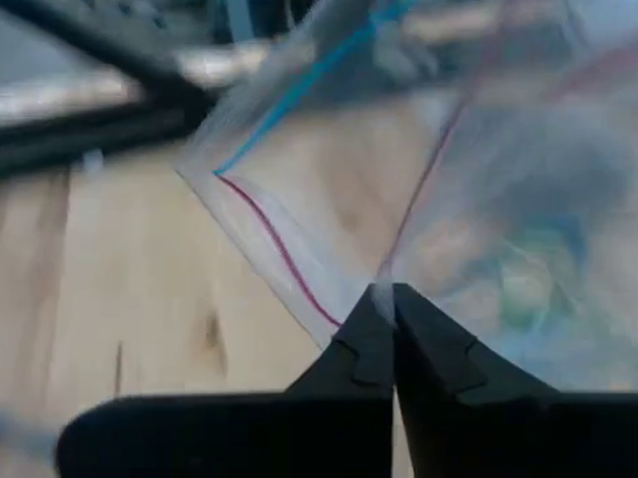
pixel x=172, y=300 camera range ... 10.5 inches
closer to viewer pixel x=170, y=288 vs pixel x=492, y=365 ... pixel x=492, y=365
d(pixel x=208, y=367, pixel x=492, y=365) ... 7.7 inches
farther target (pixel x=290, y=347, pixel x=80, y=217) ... pixel x=80, y=217
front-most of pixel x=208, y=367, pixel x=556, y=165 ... pixel x=208, y=367
